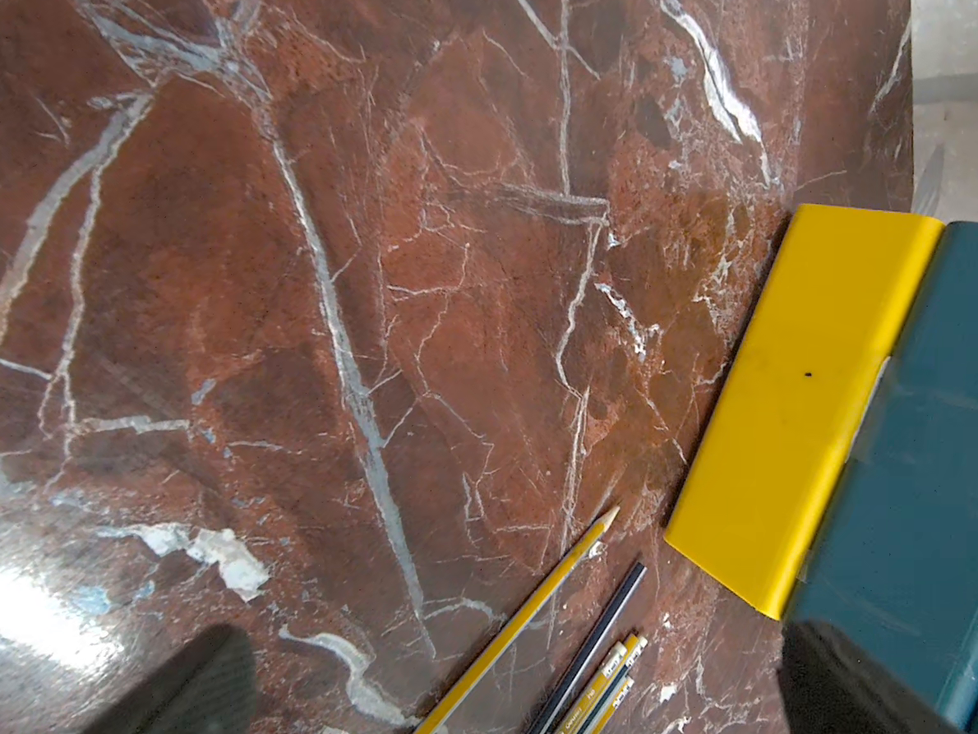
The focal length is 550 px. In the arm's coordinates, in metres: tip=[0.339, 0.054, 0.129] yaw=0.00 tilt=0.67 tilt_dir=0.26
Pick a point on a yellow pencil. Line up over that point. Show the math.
Yellow pencil: at (500, 643)
Spot straight below the gripper: (302, 411)
Gap right in the image: about 0.076 m
Gap up in the image: about -0.134 m
Image right, in the arm's axes = (cos(yaw), sin(yaw)) = (cos(0.00), sin(0.00)) = (1.000, 0.000)
Image up, in the arm's axes = (-sin(yaw), cos(yaw)) = (0.000, 1.000)
Move = gap right * image right + gap up * image up = 0.076 * (1.000, 0.000) + (-0.134) * (0.000, 1.000) = (0.076, -0.134) m
New position = tip + move = (0.339, 0.054) + (0.076, -0.134) = (0.415, -0.080) m
Length of the move = sqrt(0.076^2 + (-0.134)^2) = 0.154 m
Lined up to begin with (within 0.02 m)? 0.154 >= 0.02, so no
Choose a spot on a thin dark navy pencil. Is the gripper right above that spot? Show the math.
Thin dark navy pencil: at (560, 695)
Spot straight below the gripper: (302, 411)
Gap right in the image: about 0.117 m
Gap up in the image: about -0.194 m
Image right, in the arm's axes = (cos(yaw), sin(yaw)) = (cos(0.00), sin(0.00)) = (1.000, 0.000)
Image up, in the arm's axes = (-sin(yaw), cos(yaw)) = (0.000, 1.000)
Move = gap right * image right + gap up * image up = 0.117 * (1.000, 0.000) + (-0.194) * (0.000, 1.000) = (0.117, -0.194) m
New position = tip + move = (0.339, 0.054) + (0.117, -0.194) = (0.456, -0.140) m
Length of the move = sqrt(0.117^2 + (-0.194)^2) = 0.227 m
Lined up (within 0.02 m)? 0.227 >= 0.02, so no
